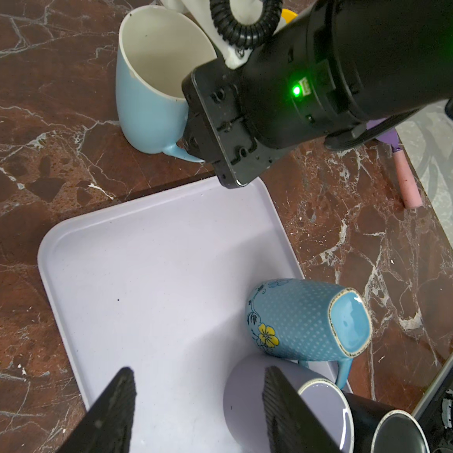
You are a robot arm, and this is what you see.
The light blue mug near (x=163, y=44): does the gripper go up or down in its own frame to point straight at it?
Up

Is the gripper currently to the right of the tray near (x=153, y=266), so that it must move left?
Yes

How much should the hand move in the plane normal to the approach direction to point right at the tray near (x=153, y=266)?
0.046 m left, 0.065 m down

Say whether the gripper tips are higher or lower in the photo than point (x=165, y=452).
Higher

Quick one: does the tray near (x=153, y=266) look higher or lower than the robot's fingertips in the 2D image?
Higher

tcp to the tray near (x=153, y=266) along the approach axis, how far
0.169 m

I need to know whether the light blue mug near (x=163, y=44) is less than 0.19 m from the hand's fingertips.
No

